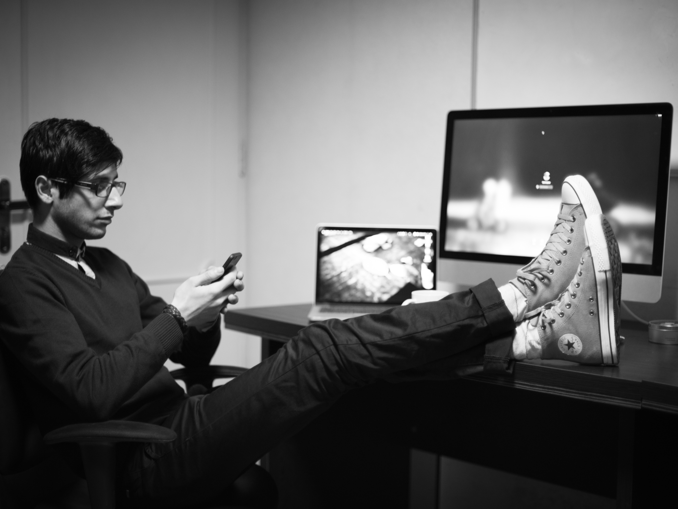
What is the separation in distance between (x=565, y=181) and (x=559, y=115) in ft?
1.25

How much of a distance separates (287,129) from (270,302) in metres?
0.75

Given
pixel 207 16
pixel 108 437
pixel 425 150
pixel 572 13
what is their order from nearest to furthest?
1. pixel 108 437
2. pixel 572 13
3. pixel 425 150
4. pixel 207 16

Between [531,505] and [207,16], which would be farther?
[207,16]

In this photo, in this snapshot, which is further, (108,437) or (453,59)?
(453,59)

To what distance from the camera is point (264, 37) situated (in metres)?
2.73

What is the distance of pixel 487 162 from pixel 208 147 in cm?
137

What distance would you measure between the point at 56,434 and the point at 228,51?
204 centimetres

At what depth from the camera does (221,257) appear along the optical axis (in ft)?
9.15

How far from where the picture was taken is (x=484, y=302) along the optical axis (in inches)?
47.6

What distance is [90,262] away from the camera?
1485 millimetres

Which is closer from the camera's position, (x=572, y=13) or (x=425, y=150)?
(x=572, y=13)

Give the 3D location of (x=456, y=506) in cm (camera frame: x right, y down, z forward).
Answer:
(40, 85, 214)

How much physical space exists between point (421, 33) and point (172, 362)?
140 cm

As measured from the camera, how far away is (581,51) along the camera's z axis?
1842 mm

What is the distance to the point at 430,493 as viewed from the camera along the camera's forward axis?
1928 millimetres

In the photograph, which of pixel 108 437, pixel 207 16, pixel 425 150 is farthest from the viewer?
pixel 207 16

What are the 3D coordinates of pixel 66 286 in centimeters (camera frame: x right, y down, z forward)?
(-57, 7, 132)

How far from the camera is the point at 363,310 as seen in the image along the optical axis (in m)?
1.71

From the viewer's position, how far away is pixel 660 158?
1.50 metres

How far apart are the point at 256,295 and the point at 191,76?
38.4 inches

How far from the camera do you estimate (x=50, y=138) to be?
1348 millimetres

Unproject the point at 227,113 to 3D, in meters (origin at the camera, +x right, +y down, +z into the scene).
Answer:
(-0.48, -0.61, 2.76)
